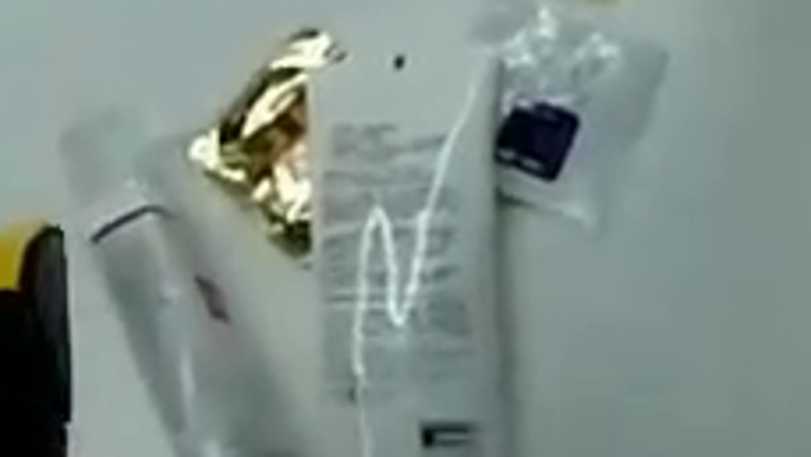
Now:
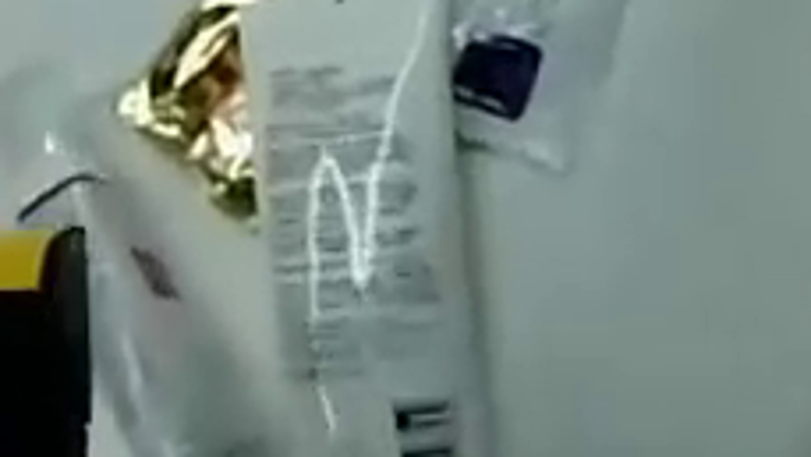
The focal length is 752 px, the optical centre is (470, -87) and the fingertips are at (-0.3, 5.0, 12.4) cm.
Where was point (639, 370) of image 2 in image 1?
[653, 409]
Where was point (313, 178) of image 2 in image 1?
[365, 222]
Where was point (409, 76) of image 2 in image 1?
[457, 136]
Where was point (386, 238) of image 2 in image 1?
[425, 277]
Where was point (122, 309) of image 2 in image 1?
[183, 329]
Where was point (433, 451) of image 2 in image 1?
out of view
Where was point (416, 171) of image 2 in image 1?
[459, 219]
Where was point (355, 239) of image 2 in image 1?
[397, 276]
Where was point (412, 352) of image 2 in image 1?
[442, 377]
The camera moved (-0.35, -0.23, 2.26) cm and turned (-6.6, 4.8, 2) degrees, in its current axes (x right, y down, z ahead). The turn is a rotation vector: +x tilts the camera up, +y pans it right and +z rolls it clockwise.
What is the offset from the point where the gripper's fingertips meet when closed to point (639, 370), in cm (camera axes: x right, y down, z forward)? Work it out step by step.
Same point in image 1: (653, 409)
Lens distortion: too large to triangulate
Depth ≈ 15.9 cm
Right of the camera ≈ 4.2 cm
Down from the camera ≈ 11.4 cm
Offset = (right, down, depth) - fingertips = (4.2, 11.4, 15.9) - (-0.3, 5.0, 12.4) = (4.5, 6.4, 3.5) cm
Between the fingers? no
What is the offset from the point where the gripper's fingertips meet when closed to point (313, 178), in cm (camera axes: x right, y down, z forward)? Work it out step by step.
Same point in image 1: (365, 222)
Lens distortion: too large to triangulate
Depth ≈ 17.0 cm
Right of the camera ≈ -3.8 cm
Down from the camera ≈ 6.4 cm
Offset = (right, down, depth) - fingertips = (-3.8, 6.4, 17.0) - (-0.3, 5.0, 12.4) = (-3.5, 1.4, 4.6) cm
Between the fingers? no
